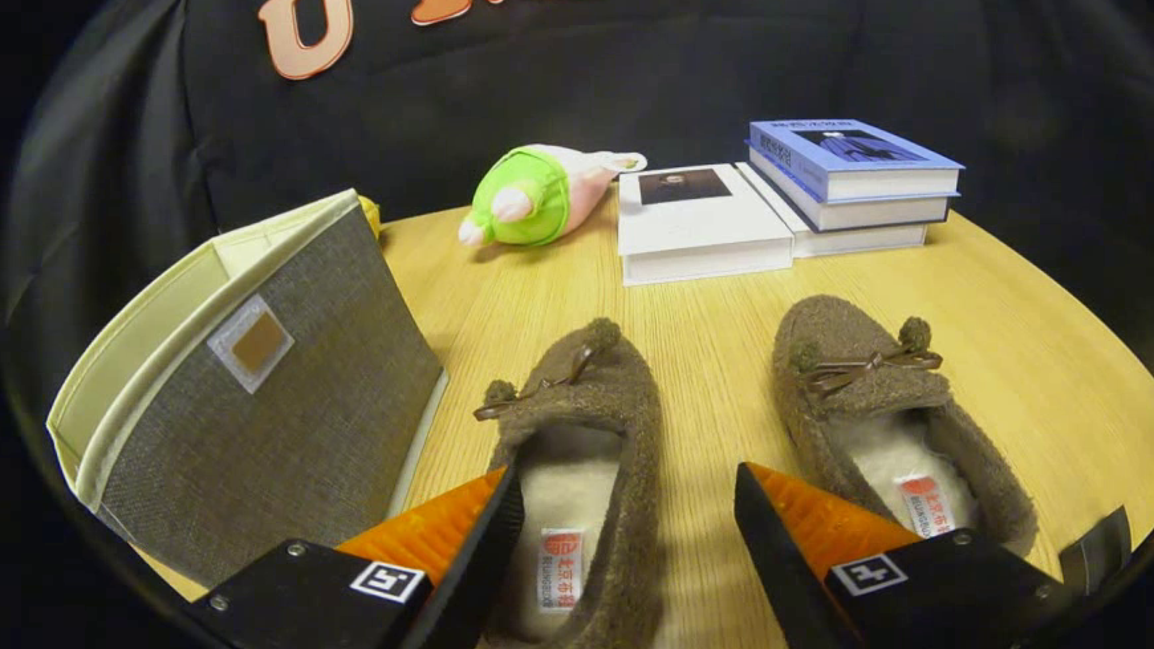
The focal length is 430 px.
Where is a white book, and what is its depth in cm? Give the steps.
Pixel: (701, 226)
Edge pixels: (619, 230), (773, 213)
Size in the image = sqrt((773 - 619)^2 + (230 - 213)^2) = 155 px
Real size: about 15.8 cm
Distance from the camera = focal length * real size / size in the image = 430 * 15.8 / 155 = 43.8 cm
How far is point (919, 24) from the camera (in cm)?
52.4
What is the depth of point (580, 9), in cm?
57.0
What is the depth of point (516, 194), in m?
0.415
